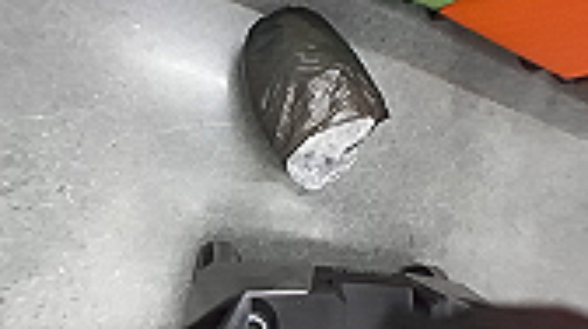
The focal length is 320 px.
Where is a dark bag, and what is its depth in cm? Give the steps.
Location: (306, 89)
Edge pixels: (261, 120), (361, 63)
Size in the image = sqrt((361 - 261)^2 + (120 - 63)^2) = 115 px
Physical size: about 23.6 cm
Depth = focal length * physical size / size in the image = 320 * 23.6 / 115 = 65.7 cm
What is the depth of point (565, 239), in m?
1.256
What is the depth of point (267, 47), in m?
0.638
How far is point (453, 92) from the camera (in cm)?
103.8
